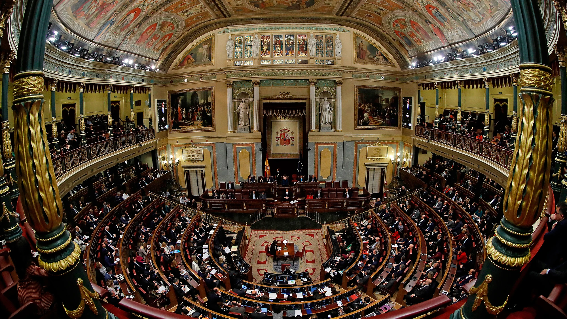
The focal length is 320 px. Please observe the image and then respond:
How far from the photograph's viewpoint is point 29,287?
3732 mm

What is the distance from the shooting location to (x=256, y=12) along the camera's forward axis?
61.3 feet

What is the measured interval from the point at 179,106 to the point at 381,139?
13.7 meters

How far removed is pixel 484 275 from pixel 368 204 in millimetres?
15161

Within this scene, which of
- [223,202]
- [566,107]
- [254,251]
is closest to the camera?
[566,107]

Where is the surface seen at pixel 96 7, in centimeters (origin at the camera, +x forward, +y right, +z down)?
(1318, -771, -626)

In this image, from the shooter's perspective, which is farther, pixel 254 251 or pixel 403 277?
pixel 254 251

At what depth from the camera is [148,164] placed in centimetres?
2266

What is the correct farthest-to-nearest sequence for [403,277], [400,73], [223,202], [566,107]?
[400,73] > [223,202] > [403,277] > [566,107]

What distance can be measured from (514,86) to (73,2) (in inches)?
660

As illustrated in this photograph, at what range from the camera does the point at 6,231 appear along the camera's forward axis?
212 inches

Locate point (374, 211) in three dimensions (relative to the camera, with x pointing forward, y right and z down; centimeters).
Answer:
(1662, 470, 268)

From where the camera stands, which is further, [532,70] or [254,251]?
[254,251]

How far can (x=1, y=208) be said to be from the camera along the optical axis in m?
6.10

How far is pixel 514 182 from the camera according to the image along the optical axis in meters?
2.64

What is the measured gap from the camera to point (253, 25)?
19.9 m

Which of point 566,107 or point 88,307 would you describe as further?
point 566,107

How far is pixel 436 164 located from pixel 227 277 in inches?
549

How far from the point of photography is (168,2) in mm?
15969

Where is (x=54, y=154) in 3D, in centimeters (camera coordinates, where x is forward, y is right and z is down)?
(1151, -823, -16)

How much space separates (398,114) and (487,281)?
65.8ft

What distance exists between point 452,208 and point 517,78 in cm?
560

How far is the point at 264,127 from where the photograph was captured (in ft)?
68.7
